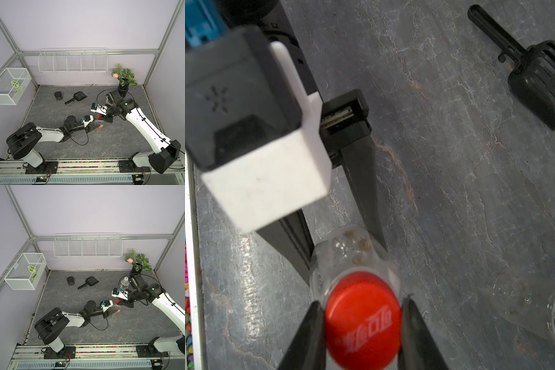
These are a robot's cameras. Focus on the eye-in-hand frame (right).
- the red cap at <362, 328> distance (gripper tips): 1.0 cm
